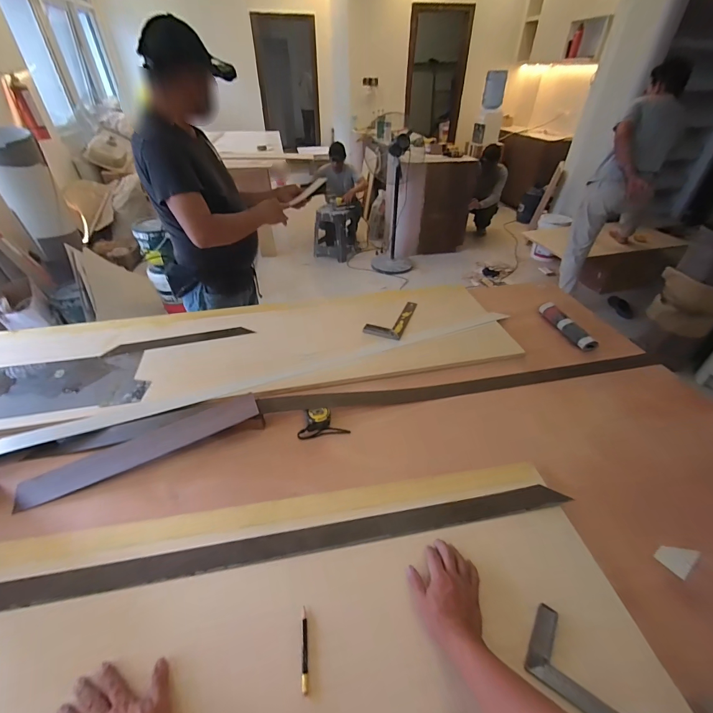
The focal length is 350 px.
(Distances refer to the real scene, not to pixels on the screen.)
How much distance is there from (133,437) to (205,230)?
2.219 feet

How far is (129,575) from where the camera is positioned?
1.981 feet

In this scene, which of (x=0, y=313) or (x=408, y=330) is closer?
(x=408, y=330)

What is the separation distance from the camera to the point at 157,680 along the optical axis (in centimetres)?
49.5

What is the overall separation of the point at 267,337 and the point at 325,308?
0.24 metres

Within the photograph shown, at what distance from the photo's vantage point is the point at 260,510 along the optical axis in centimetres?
71.3

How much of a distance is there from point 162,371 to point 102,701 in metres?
0.71

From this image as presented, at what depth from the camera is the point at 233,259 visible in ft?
4.69

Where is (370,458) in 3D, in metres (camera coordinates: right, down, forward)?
(0.034, 0.247, 0.846)

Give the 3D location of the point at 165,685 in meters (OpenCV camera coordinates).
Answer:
(-0.272, 0.470, 0.498)

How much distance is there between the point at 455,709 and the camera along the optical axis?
0.47 metres

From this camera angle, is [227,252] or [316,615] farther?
[227,252]

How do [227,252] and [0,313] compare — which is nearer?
[227,252]

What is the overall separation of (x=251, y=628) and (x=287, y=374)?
0.66m

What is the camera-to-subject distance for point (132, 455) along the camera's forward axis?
2.650ft

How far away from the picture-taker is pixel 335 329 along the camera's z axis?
1185mm

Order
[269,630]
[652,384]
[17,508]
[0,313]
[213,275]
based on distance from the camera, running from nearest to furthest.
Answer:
[269,630] < [17,508] < [652,384] < [213,275] < [0,313]

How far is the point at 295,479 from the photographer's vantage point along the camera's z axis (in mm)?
788

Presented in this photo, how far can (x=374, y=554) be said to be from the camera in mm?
617

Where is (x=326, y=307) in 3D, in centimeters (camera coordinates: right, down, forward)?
(-11.2, -18.0, 128.8)

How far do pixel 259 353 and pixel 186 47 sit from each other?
1.01 meters

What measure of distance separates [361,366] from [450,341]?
296 millimetres

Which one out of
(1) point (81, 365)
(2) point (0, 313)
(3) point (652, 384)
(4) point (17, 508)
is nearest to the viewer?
(4) point (17, 508)
